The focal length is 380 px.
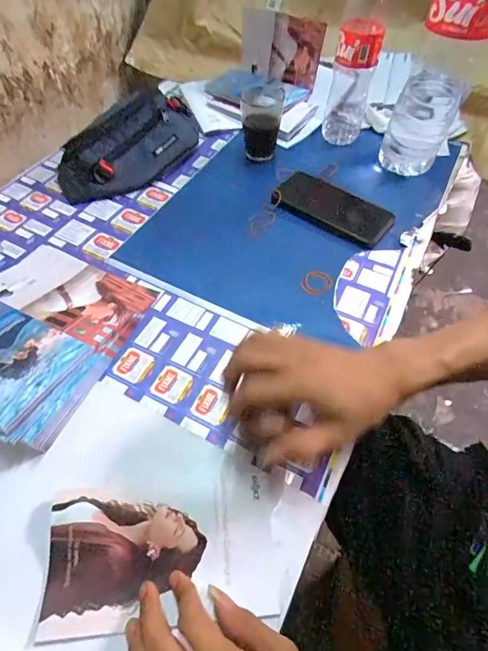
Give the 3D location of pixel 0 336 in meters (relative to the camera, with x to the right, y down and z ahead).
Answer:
(-0.242, 0.011, 0.375)

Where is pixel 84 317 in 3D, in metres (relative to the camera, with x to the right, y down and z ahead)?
(-0.174, -0.009, 0.413)

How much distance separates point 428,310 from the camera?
4.675 feet

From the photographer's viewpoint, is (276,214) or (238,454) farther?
(276,214)

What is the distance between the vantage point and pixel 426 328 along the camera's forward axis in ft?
4.53

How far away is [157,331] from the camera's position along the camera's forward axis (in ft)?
1.41

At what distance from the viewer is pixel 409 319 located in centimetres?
140.3

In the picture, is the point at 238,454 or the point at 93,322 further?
the point at 93,322

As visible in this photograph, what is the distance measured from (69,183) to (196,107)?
0.31 m

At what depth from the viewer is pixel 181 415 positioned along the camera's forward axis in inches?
14.65

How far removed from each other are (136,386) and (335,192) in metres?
0.39

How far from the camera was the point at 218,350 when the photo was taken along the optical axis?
1.358ft

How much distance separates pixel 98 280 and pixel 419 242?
42.1 cm

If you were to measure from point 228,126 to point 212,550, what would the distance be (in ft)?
2.13

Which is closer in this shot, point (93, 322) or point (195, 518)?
point (195, 518)

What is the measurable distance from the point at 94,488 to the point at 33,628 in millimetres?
96

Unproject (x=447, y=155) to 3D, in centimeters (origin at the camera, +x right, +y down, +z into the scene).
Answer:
(33.7, -28.1, 62.5)

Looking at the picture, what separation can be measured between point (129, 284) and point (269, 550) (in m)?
0.33

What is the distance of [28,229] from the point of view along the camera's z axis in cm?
51.7

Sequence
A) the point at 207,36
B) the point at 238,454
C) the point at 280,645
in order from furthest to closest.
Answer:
the point at 207,36 > the point at 238,454 > the point at 280,645

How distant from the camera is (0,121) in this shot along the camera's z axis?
0.61 meters

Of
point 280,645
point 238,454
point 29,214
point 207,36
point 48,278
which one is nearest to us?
point 280,645

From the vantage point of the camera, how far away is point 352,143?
64.7 cm
